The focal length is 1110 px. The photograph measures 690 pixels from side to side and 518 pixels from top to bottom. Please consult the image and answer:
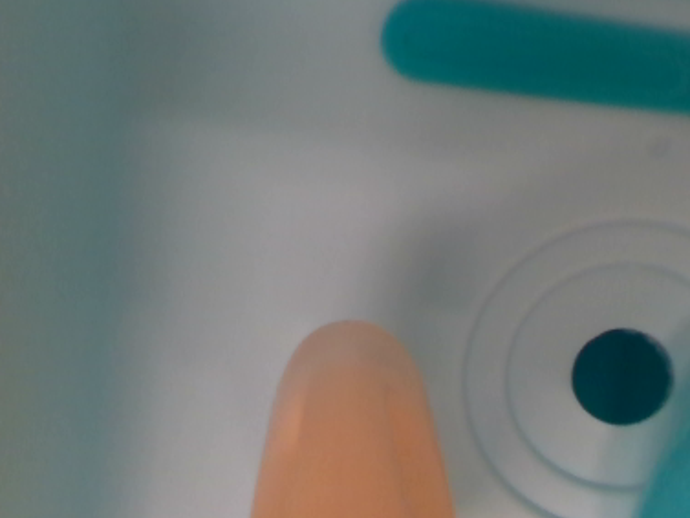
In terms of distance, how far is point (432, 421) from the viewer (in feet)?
0.669

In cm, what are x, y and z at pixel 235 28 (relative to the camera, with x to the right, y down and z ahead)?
(-1.9, -4.0, 19.2)

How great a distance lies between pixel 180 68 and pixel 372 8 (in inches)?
1.37

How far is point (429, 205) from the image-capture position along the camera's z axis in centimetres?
19.8

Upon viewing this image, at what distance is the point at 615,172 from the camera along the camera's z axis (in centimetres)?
19.5

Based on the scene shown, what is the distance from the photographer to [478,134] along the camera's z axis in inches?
7.66

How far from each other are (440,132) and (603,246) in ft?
0.116

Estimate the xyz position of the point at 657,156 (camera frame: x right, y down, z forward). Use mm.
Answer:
(54, -18, 193)

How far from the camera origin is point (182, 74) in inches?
7.62

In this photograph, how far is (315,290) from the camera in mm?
202

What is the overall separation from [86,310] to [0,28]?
0.189ft

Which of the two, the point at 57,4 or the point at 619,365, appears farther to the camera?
the point at 619,365

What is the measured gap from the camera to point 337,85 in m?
0.194

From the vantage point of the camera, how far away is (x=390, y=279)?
7.92 inches

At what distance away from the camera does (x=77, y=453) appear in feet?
0.633

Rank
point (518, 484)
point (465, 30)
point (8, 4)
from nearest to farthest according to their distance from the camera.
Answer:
1. point (8, 4)
2. point (465, 30)
3. point (518, 484)

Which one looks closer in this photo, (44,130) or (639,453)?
(44,130)

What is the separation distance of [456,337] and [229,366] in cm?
4.2

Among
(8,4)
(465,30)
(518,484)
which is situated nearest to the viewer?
(8,4)

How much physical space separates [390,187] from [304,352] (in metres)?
0.033

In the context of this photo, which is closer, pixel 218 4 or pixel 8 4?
pixel 8 4

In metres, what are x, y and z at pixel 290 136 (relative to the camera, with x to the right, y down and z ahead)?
(-0.010, -0.022, 0.196)

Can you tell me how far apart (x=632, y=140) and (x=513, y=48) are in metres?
0.026
